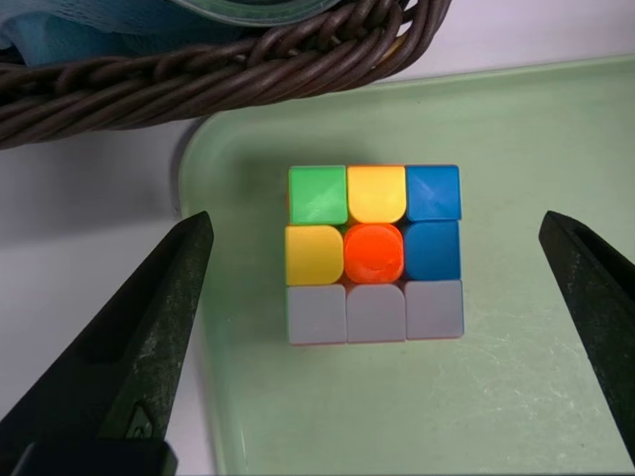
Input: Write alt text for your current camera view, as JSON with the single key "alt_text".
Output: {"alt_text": "Overhead view of a puzzle cube on a light green tray between two black gripper fingers, beside a dark woven basket"}
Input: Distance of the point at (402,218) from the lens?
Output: 14.2cm
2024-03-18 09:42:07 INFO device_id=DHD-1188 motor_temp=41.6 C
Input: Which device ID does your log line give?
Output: The device ID in the log is DHD-1188.
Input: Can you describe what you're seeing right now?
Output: I'm looking down at a colourful puzzle cube on a pale green tray, with a dark woven basket above it and my two black gripper fingers on either side.
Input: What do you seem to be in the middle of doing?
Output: Probably picking up a puzzle cube
